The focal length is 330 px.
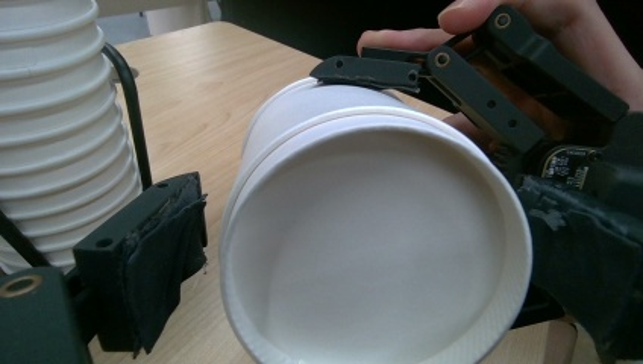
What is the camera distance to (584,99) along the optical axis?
104 millimetres

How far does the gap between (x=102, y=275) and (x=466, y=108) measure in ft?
0.397

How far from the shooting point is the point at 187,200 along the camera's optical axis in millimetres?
87

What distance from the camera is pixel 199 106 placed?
382mm

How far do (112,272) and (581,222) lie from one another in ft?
0.312

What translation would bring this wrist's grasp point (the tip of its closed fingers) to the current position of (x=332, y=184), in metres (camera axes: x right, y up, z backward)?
(-0.007, 0.007, 0.042)

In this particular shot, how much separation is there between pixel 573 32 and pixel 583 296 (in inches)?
3.77

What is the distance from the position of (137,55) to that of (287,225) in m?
0.500

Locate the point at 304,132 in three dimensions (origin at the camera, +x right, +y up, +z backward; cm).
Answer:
(-0.4, 1.0, -7.0)

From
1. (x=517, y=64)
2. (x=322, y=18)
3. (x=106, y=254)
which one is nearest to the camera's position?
(x=106, y=254)

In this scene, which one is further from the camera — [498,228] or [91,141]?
[91,141]

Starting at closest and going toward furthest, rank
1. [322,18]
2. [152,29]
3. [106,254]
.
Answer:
[106,254], [322,18], [152,29]

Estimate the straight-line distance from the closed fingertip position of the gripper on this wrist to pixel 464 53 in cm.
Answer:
7.5

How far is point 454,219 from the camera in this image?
3.01 inches

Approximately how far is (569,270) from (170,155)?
315 millimetres

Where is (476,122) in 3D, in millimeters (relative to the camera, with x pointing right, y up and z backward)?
(59, 23, -125)

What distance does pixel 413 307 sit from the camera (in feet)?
0.272

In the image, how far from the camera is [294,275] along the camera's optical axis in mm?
78

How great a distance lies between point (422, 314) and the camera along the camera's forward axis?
8.3 cm

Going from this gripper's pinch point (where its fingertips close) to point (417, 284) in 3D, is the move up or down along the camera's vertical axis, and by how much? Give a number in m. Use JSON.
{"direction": "down", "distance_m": 0.018}

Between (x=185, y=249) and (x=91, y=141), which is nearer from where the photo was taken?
(x=185, y=249)

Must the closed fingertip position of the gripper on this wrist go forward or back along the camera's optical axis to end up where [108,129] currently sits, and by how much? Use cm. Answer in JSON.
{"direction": "forward", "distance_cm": 5.9}

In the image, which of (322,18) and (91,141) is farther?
(322,18)

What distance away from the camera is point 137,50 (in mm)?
473

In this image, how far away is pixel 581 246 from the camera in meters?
0.069

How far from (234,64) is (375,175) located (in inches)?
18.15

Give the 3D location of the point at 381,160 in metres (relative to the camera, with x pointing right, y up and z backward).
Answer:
(0.013, 0.005, -0.070)
